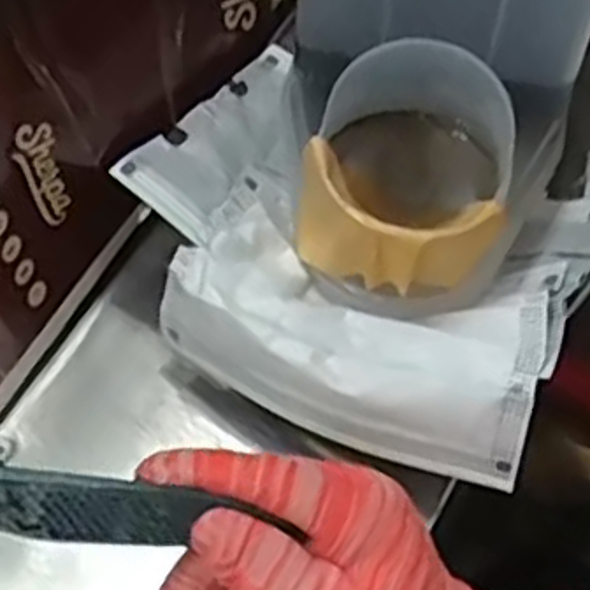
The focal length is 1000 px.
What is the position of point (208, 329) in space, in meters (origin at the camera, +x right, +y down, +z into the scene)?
(-0.038, 0.014, 0.440)

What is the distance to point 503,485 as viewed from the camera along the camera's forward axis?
0.41 meters

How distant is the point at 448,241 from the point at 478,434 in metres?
0.08

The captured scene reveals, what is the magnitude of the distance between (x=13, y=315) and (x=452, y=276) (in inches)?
7.62

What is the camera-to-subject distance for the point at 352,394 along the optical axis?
41.3 cm

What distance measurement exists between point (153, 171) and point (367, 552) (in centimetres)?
21.2

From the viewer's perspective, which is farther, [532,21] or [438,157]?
[438,157]

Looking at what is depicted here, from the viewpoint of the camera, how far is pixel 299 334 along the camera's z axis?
0.43m

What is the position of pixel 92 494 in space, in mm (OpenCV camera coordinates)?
(-68, 66, 346)

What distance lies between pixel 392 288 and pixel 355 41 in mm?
116

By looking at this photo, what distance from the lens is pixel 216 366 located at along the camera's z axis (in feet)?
1.48

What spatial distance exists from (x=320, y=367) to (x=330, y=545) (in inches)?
3.53

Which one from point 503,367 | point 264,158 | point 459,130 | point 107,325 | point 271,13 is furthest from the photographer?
point 107,325

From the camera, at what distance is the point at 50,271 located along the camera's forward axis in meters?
0.47

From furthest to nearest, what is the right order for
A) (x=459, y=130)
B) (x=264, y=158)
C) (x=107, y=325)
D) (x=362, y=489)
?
(x=107, y=325) > (x=264, y=158) > (x=459, y=130) > (x=362, y=489)

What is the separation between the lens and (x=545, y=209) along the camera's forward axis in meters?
0.50

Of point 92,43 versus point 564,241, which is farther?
point 564,241

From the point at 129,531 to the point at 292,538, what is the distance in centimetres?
5.8

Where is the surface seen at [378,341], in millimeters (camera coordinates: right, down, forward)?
(36, 20, 427)

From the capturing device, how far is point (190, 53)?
507 mm

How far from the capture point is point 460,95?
43.0 centimetres

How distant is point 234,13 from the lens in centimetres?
52.6

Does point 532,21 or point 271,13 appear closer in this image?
point 532,21
